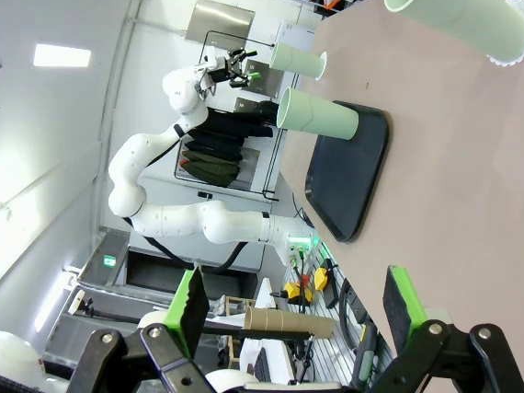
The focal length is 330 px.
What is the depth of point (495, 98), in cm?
33.2
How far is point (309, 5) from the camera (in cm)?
408.9
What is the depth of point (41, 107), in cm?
232.1
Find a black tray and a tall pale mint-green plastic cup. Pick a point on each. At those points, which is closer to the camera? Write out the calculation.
Black tray: pixel (343, 172), depth ≈ 70.4 cm
Tall pale mint-green plastic cup: pixel (306, 112), depth ≈ 63.5 cm
Comparison: 63.5 < 70.4
Answer: tall pale mint-green plastic cup
